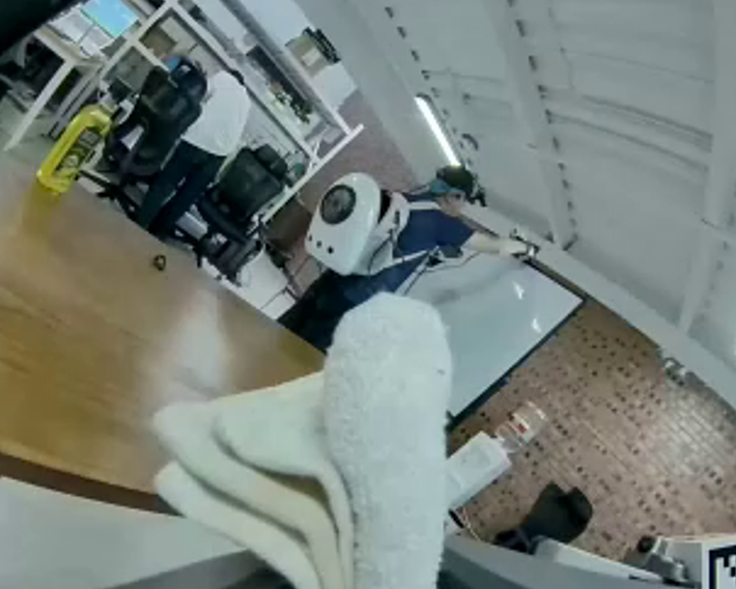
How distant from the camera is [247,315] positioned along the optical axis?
2.603 ft

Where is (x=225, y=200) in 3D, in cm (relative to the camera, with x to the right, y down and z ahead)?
(-123.7, -84.5, 314.2)

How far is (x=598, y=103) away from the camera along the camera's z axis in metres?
2.207

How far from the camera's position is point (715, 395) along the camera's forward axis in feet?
7.476

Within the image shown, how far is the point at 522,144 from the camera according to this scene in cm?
332.7

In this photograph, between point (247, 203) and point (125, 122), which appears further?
point (247, 203)

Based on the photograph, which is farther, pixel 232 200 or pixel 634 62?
pixel 232 200

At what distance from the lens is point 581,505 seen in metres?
2.140

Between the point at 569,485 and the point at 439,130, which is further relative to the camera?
the point at 439,130

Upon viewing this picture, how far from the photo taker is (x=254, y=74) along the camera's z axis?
10.439 ft

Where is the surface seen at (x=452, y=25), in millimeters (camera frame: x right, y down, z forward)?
(681, -2278, 2796)

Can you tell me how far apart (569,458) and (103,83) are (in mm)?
4843

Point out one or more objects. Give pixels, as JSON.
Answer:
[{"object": "folded white cloth", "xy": [369, 526]}]

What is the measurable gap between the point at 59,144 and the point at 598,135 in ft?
10.036

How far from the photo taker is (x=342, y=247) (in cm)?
149.8

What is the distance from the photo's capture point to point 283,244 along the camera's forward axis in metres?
6.254

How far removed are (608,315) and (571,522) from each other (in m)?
1.957

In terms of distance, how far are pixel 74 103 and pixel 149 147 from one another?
1.074 m
